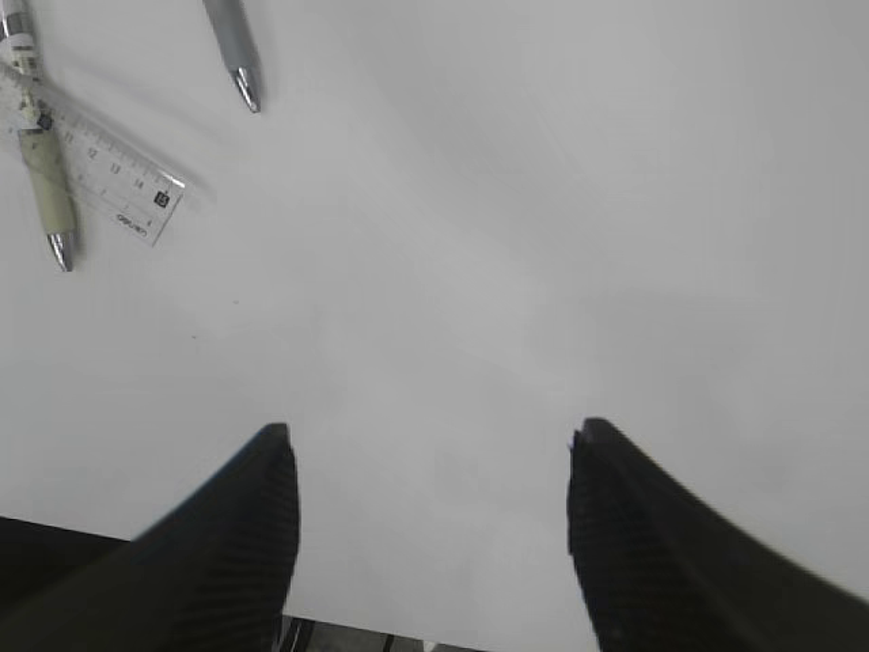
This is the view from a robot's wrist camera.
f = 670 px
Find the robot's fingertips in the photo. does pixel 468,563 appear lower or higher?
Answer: lower
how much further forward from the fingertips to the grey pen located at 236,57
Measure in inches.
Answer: about 6.4 in
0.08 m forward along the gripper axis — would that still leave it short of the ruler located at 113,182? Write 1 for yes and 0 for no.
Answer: 1
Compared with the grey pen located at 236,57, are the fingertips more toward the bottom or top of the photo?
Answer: bottom
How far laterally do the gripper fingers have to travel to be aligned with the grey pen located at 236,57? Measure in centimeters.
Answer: 6.8 cm to the left
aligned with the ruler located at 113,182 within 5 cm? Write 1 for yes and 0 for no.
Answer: 0
